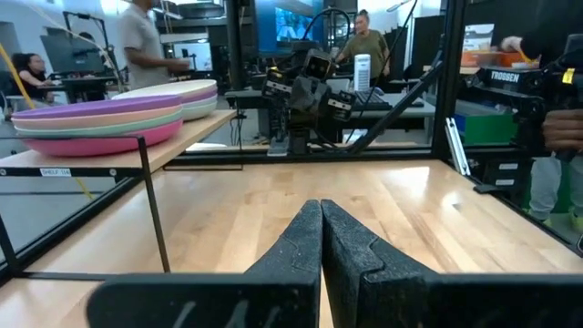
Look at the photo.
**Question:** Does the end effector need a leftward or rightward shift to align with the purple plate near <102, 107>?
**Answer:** left

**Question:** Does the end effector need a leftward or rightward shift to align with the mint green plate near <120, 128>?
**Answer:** left

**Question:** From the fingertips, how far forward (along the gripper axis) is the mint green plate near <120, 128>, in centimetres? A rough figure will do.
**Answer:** 23

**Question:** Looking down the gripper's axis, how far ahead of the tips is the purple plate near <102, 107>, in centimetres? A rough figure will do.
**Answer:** 23

